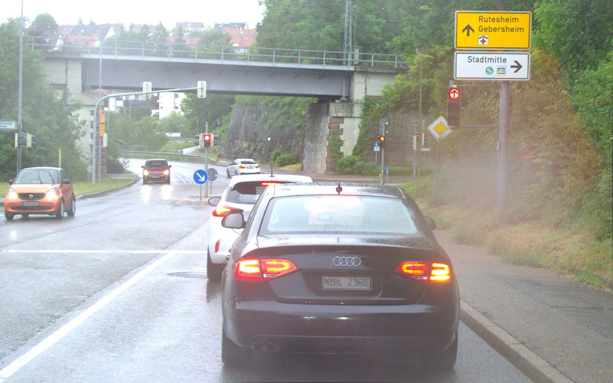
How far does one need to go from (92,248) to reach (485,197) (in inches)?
476

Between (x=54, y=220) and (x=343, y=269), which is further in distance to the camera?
(x=54, y=220)

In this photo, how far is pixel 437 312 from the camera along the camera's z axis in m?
7.45

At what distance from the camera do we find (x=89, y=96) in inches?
3083

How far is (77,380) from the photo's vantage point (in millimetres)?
7789

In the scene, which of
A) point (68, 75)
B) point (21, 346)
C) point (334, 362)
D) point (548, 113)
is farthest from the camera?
point (68, 75)

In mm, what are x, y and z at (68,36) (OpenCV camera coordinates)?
(-16730, -10624, 77407)

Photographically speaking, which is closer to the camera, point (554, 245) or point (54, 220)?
point (554, 245)

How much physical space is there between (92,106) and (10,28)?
8.43 meters

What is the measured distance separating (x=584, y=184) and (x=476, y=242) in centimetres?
290

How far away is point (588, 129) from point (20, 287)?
10.8m

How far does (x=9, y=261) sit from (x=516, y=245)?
8.49m

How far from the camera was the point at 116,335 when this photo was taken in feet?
32.6

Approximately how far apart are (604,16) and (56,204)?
1654 cm

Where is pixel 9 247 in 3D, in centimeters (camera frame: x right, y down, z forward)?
(-553, 111, 2049)

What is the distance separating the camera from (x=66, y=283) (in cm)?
1424

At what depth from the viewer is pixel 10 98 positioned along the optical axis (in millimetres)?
67226

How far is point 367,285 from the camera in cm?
742

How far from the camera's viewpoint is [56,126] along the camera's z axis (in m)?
65.4

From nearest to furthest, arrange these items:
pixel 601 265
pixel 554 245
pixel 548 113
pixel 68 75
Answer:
pixel 601 265 < pixel 554 245 < pixel 548 113 < pixel 68 75

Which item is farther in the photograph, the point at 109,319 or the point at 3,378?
the point at 109,319

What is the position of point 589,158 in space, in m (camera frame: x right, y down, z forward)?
(5.03, -0.51, 19.28)

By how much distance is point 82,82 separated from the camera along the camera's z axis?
78114 mm
